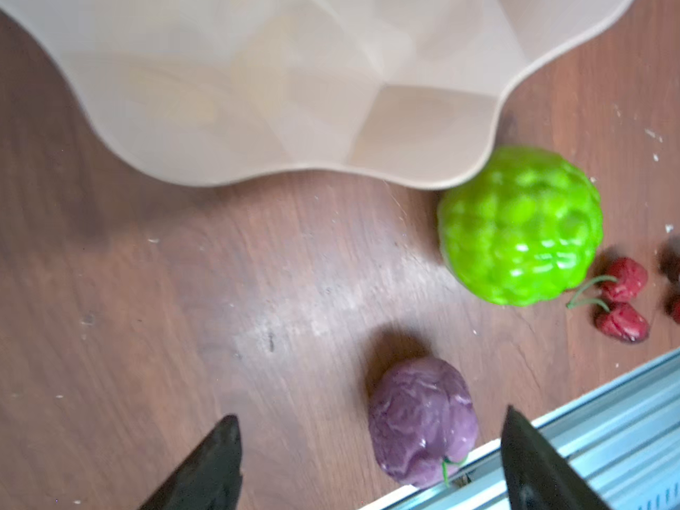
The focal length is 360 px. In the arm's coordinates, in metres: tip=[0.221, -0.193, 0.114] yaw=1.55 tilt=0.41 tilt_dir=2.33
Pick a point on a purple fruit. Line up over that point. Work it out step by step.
Purple fruit: pixel (422, 417)
Where the gripper would land: (314, 288)
Gap right in the image ~ 0.044 m
Gap up in the image ~ -0.051 m
Image right, in the arm's axes = (cos(yaw), sin(yaw)) = (cos(1.55), sin(1.55)) = (0.021, 1.000)
Image up, in the arm's axes = (-sin(yaw), cos(yaw)) = (-1.000, 0.021)
Move = gap right * image right + gap up * image up = 0.044 * (0.021, 1.000) + (-0.051) * (-1.000, 0.021) = (0.052, 0.043) m
New position = tip + move = (0.221, -0.193) + (0.052, 0.043) = (0.273, -0.150) m
Distance to move = sqrt(0.052**2 + 0.043**2) = 0.067 m
Already lined up (within 0.02 m)? 0.067 >= 0.02, so no
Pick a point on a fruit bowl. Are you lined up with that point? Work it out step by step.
Fruit bowl: pixel (261, 35)
Where the gripper would land: (314, 288)
Gap right in the image ~ -0.021 m
Gap up in the image ~ 0.113 m
Image right, in the arm's axes = (cos(yaw), sin(yaw)) = (cos(1.55), sin(1.55)) = (0.021, 1.000)
Image up, in the arm's axes = (-sin(yaw), cos(yaw)) = (-1.000, 0.021)
Move = gap right * image right + gap up * image up = -0.021 * (0.021, 1.000) + 0.113 * (-1.000, 0.021) = (-0.113, -0.019) m
New position = tip + move = (0.221, -0.193) + (-0.113, -0.019) = (0.108, -0.212) m
Distance to move = sqrt((-0.113)**2 + (-0.019)**2) = 0.115 m
Lined up (within 0.02 m)? 0.115 >= 0.02, so no
